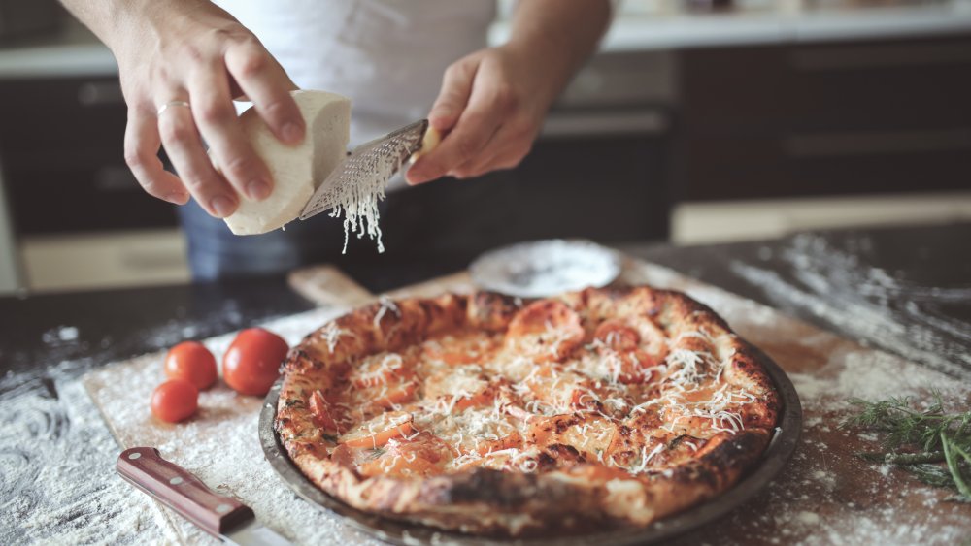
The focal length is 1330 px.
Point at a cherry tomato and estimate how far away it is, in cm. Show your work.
Position in the image: (253, 361)
Endpoints: (236, 391), (271, 332)
Size in the image = √((271 − 236)² + (391 − 332)²) = 69 px
True size ≈ 4.4 cm
Depth = focal length × true size / size in the image = 1330 × 4.4 / 69 = 84.8 cm
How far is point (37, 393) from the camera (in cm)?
87.0
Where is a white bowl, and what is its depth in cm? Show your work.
Position in the image: (545, 268)
Endpoints: (469, 272), (619, 264)
Size in the image = √((619 − 469)² + (272 − 264)²) = 150 px
True size ≈ 11.9 cm
Depth = focal length × true size / size in the image = 1330 × 11.9 / 150 = 105.5 cm
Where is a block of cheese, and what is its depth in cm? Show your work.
Position in the image: (294, 161)
Endpoints: (246, 234), (337, 94)
Size in the image = √((337 − 246)² + (234 − 94)²) = 167 px
True size ≈ 9.1 cm
Depth = focal length × true size / size in the image = 1330 × 9.1 / 167 = 72.5 cm
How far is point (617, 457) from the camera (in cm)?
72.2
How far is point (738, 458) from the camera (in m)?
0.685
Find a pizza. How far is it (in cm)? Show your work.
Position in the image: (527, 410)
Endpoints: (279, 414), (776, 406)
Size in the image = √((776 − 279)² + (414 − 406)²) = 497 px
True size ≈ 28.9 cm
Depth = focal length × true size / size in the image = 1330 × 28.9 / 497 = 77.3 cm
